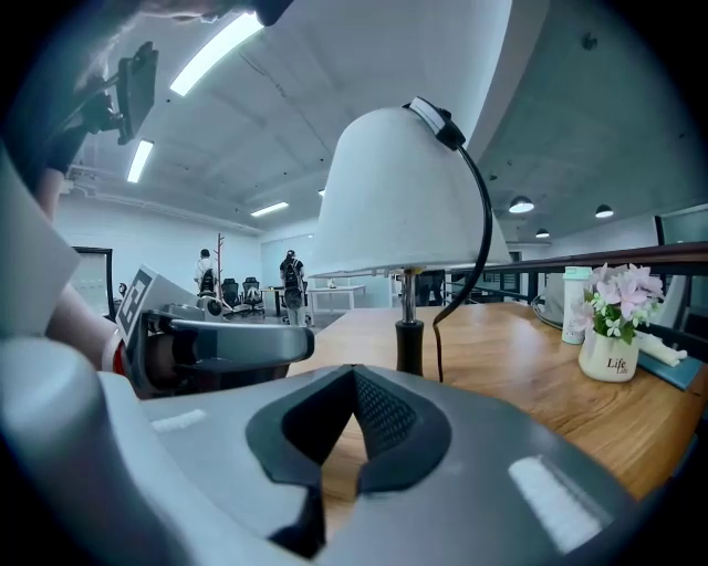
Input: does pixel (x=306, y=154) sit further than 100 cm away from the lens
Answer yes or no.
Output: Yes
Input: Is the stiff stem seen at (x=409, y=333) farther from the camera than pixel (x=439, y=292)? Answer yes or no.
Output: No
